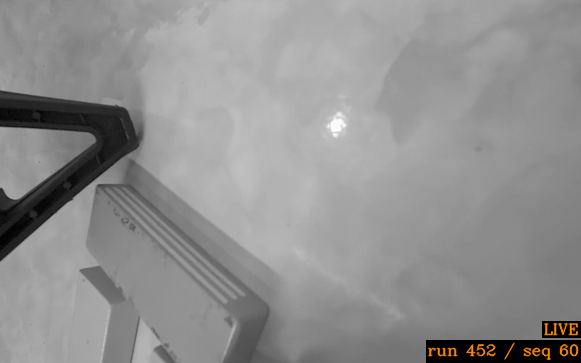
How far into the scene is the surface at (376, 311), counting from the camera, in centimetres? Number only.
8.2

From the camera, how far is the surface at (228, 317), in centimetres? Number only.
8.6

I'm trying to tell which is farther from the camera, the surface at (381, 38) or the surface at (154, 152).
surface at (154, 152)

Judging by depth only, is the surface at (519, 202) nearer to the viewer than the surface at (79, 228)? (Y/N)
Y

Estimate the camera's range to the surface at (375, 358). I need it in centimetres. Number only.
8.1

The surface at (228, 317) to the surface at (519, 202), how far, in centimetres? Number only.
6.9

